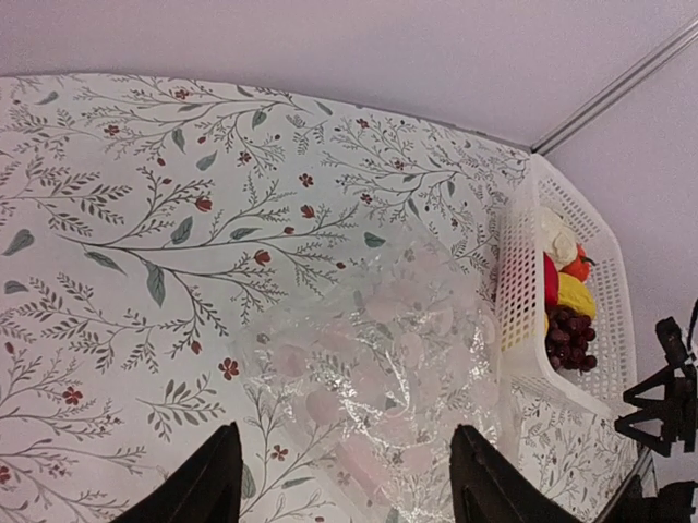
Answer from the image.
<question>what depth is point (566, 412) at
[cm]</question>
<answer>45.3</answer>
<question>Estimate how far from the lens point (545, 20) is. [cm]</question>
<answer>41.9</answer>
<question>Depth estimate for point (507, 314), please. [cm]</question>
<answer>40.7</answer>
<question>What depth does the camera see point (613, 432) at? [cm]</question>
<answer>50.2</answer>
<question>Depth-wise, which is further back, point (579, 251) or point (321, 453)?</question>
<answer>point (579, 251)</answer>
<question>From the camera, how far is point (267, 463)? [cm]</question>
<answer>25.9</answer>
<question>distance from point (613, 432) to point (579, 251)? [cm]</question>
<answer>34.3</answer>
